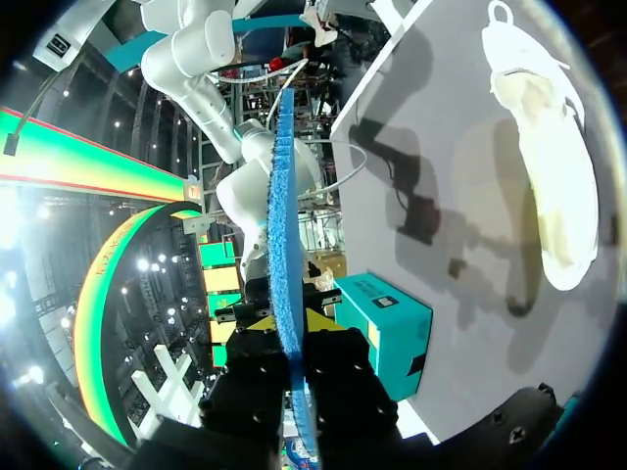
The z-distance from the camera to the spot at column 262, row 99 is 2.3 meters.
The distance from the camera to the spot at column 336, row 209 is 3.1 meters.
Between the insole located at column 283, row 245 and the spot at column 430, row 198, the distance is 0.4 meters.
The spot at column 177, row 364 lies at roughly 3.9 meters from the camera.
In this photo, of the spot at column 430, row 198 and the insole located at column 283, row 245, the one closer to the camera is the insole located at column 283, row 245.
